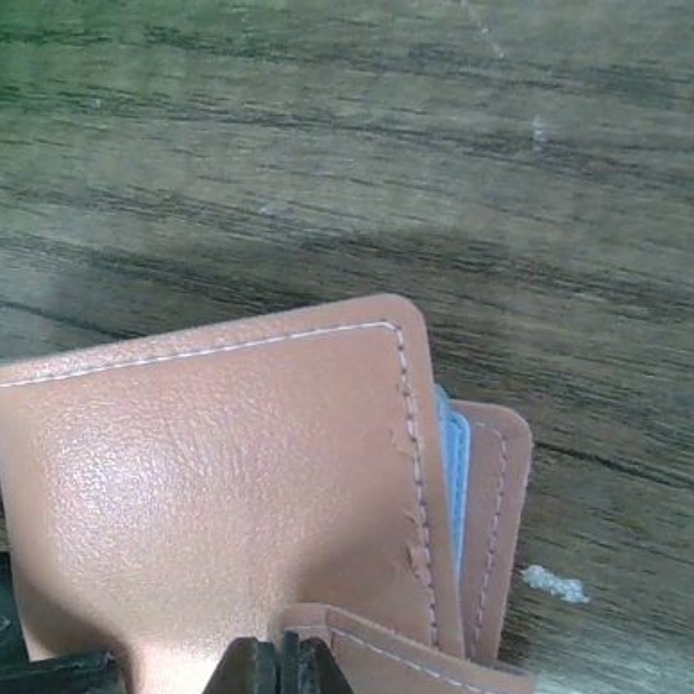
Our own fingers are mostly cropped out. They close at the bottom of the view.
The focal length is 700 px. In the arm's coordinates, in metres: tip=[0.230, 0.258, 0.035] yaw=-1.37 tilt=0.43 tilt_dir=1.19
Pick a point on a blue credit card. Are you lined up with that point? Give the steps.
Blue credit card: at (449, 483)
Where the gripper would land: (284, 671)
Gap right in the picture: about 0.020 m
Gap up in the picture: about 0.027 m
Picture right, in the arm's axes = (cos(yaw), sin(yaw)) = (cos(-1.37), sin(-1.37)) = (0.199, -0.980)
Picture up, in the arm's axes = (-sin(yaw), cos(yaw)) = (0.980, 0.199)
Move = gap right * picture right + gap up * picture up = 0.020 * (0.199, -0.980) + 0.027 * (0.980, 0.199) = (0.030, -0.014) m
Goal = tip + move = (0.230, 0.258) + (0.030, -0.014) = (0.260, 0.244) m
Length of the move = sqrt(0.030^2 + (-0.014)^2) = 0.033 m
Lined up (within 0.02 m)? 0.033 >= 0.02, so no
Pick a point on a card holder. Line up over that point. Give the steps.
Card holder: at (199, 483)
Where the gripper would land: (284, 671)
Gap right in the picture: about -0.014 m
Gap up in the picture: about 0.025 m
Picture right, in the arm's axes = (cos(yaw), sin(yaw)) = (cos(-1.37), sin(-1.37)) = (0.199, -0.980)
Picture up, in the arm's axes = (-sin(yaw), cos(yaw)) = (0.980, 0.199)
Move = gap right * picture right + gap up * picture up = -0.014 * (0.199, -0.980) + 0.025 * (0.980, 0.199) = (0.022, 0.019) m
Goal = tip + move = (0.230, 0.258) + (0.022, 0.019) = (0.252, 0.277) m
Length of the move = sqrt(0.022^2 + 0.019^2) = 0.029 m
Lined up to begin with (within 0.02 m)? 0.029 >= 0.02, so no
